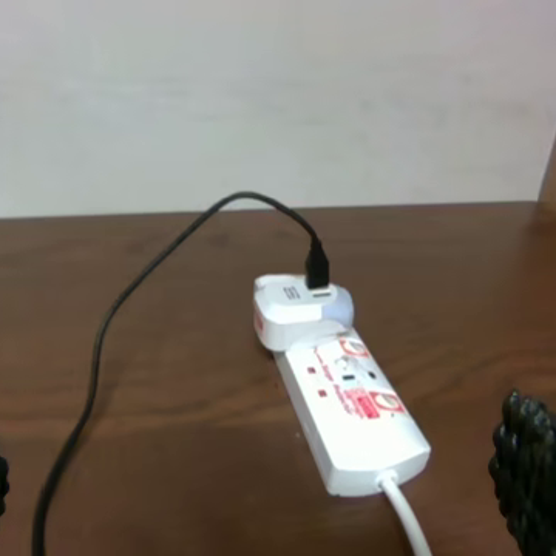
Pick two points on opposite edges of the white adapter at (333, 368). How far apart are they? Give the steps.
Actual size ≈ 15.7 cm
Edge pixels: (292, 275), (388, 491)
Size in the image = √((388 - 292)² + (491 - 275)²) = 236 px
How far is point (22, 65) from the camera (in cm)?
50.9
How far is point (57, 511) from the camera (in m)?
0.267
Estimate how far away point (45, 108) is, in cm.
53.4
